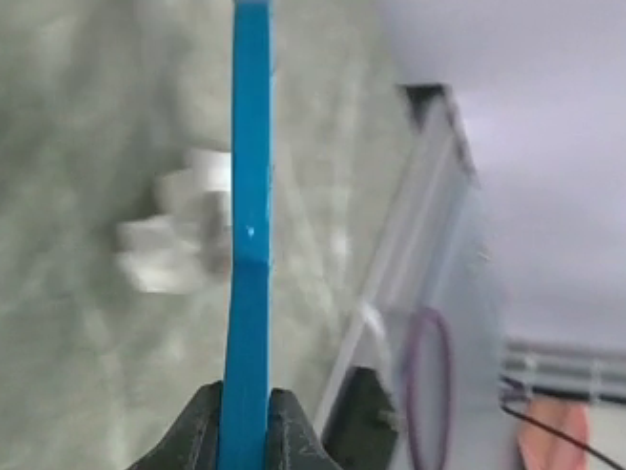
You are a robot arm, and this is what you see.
closest to lens, pixel <140, 23> or pixel <567, 140> = Pixel <140, 23>.
closest to lens, pixel <163, 176> or pixel <438, 467> = Pixel <163, 176>.
closest to lens, pixel <23, 4> or pixel <609, 386> = Pixel <23, 4>.
pixel <77, 211> distance to camera = 8.4 in.
range pixel <23, 4> to pixel <609, 386> = 22.7 in.
